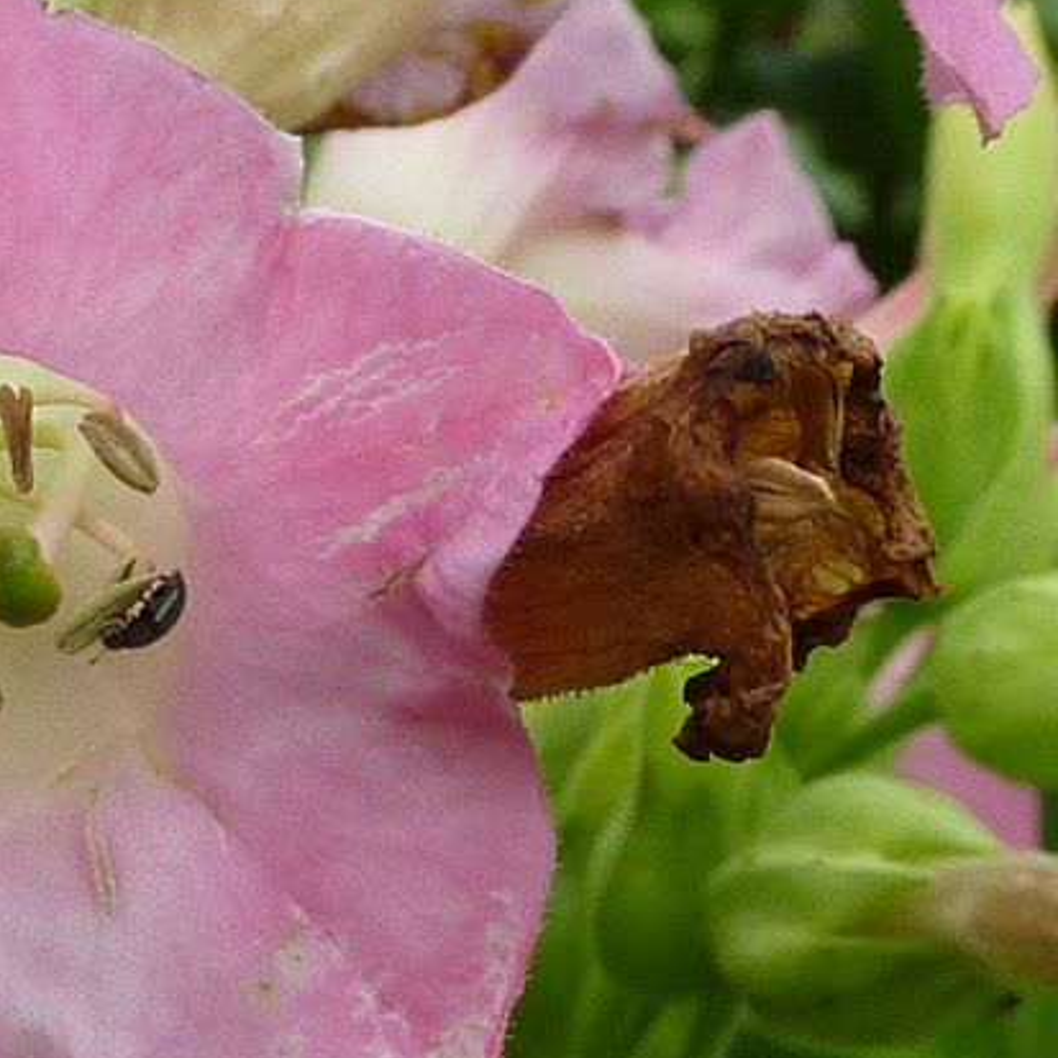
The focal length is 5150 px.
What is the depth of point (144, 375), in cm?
14.3
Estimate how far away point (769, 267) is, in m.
0.22
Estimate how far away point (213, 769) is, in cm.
14.8
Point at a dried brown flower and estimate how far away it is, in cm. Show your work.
Position in the image: (718, 529)
Edges: (518, 698), (877, 380)
Size in pixels = √((877 − 518)² + (698 − 380)²) = 480 px
True size ≈ 1.3 cm
Depth = focal length × true size ÷ size in pixels = 5150 × 1.3 ÷ 480 = 13.9 cm
